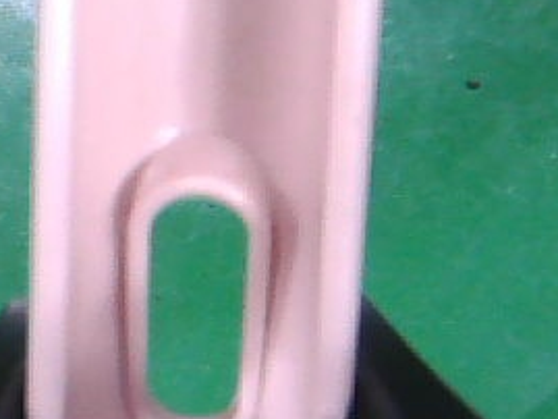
Input: Tell me the distance from the viewpoint to the spot at pixel <476, 88>. (Unit: centimetres) Just the number.
Output: 20.3
Input: I'm wondering how far the spot at pixel <422, 144> is from the spot at pixel <7, 204>. (Unit: centimetres) Just the number.
Output: 9.3
Input: Depth comparison between the spot at pixel <241, 50> and the spot at pixel <7, 204>: which is farther?
Output: spot at pixel <7, 204>
Input: What is the Euclidean distance between the spot at pixel <125, 395> and the spot at pixel <283, 237>, in centimetres? Just the number.
Output: 2.5
Input: How far is the spot at pixel <422, 144> from where the picture was taken, in centimetres? Just the number.
Output: 21.1
Input: How far off is the spot at pixel <283, 237> from whoever took this picture, in centimetres? Just the number.
Output: 10.9
